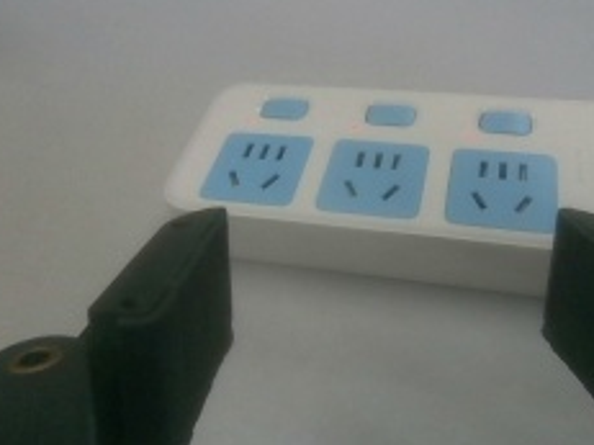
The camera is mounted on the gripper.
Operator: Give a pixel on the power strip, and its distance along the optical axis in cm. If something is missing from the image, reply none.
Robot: (412, 176), 18 cm
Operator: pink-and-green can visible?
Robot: No
